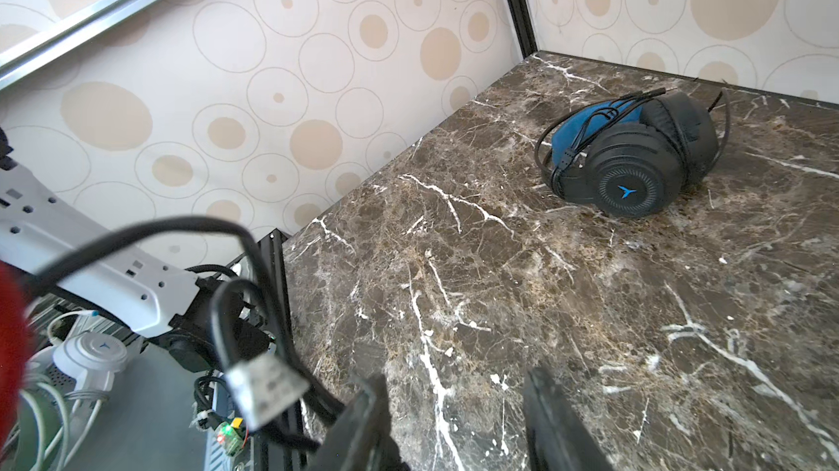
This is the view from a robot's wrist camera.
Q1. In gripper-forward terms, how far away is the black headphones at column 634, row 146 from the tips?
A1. About 261 mm.

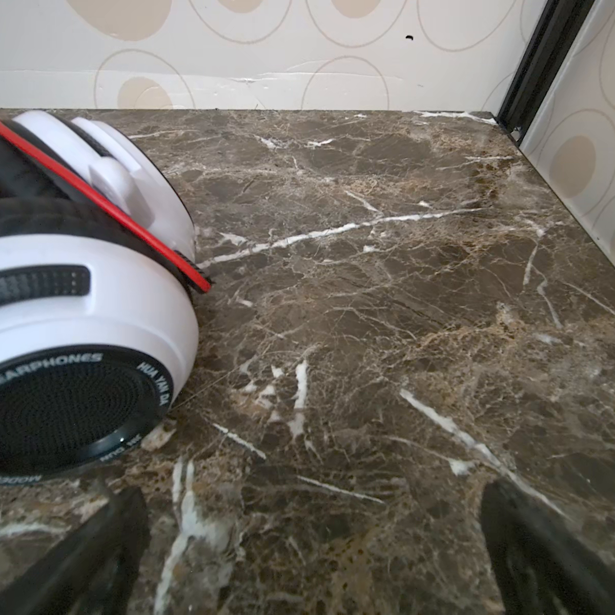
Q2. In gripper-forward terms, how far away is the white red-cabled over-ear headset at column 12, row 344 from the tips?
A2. About 17 mm.

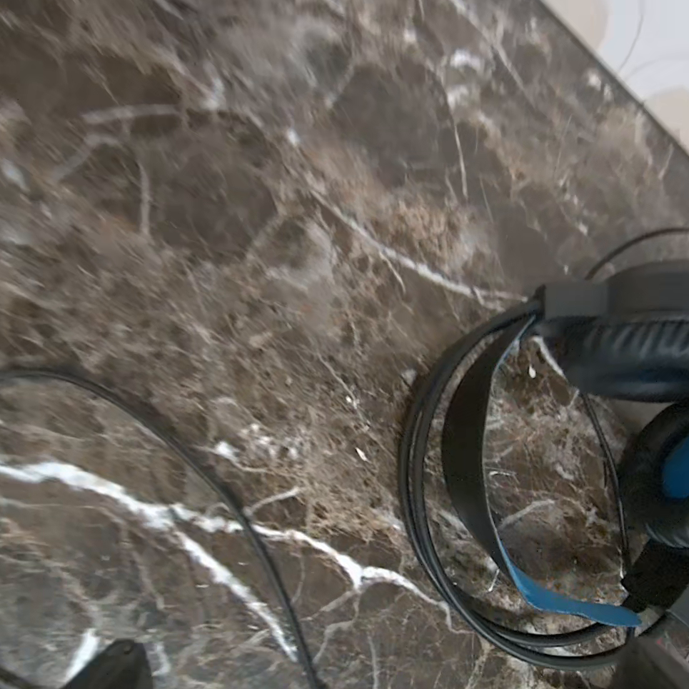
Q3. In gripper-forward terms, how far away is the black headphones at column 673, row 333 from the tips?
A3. About 154 mm.

